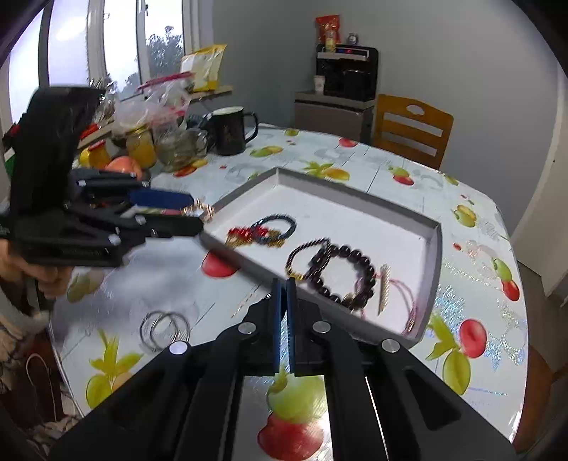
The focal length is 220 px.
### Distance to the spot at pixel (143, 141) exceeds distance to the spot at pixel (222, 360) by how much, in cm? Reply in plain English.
The extra depth of the spot at pixel (143, 141) over the spot at pixel (222, 360) is 40.1 centimeters.

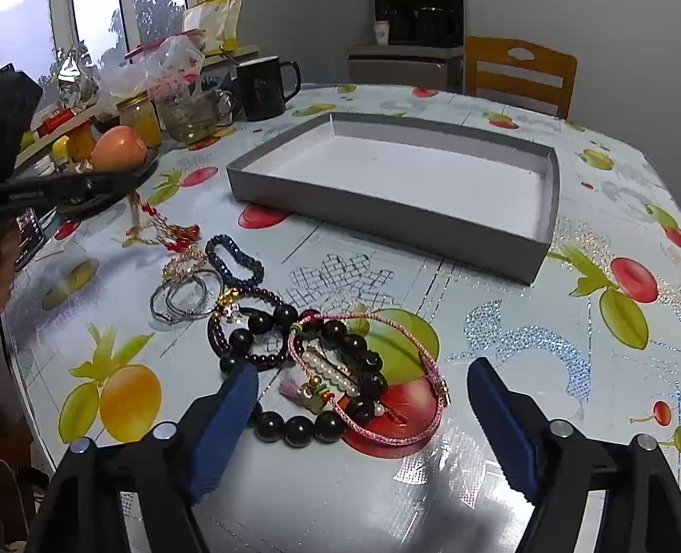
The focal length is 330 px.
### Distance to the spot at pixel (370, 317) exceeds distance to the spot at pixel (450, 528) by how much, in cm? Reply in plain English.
The extra depth of the spot at pixel (370, 317) over the spot at pixel (450, 528) is 7.4 centimeters.

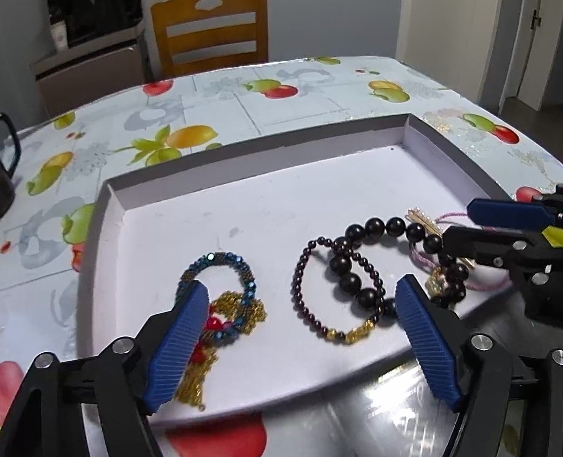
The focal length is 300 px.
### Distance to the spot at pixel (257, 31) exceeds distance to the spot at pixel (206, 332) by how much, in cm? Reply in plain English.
The extra depth of the spot at pixel (257, 31) over the spot at pixel (206, 332) is 76.6 centimeters.

